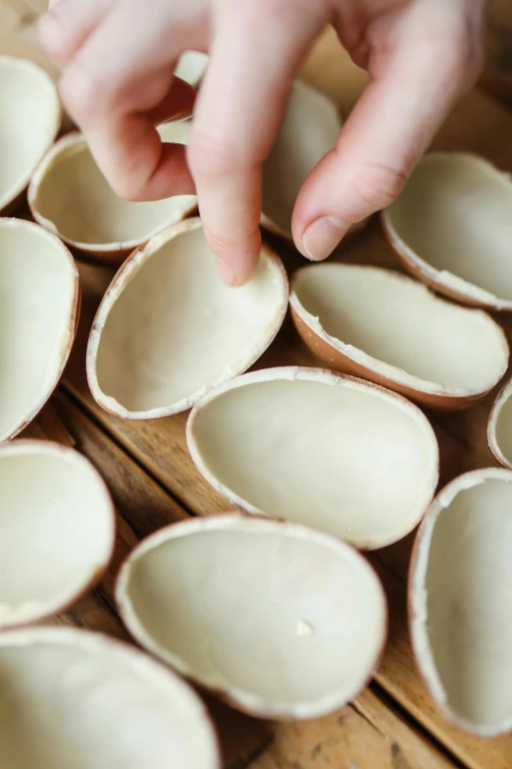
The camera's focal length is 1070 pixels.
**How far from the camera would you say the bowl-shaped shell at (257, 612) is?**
226mm

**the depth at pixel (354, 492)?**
237mm

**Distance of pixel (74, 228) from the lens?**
266mm

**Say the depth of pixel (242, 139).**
191mm

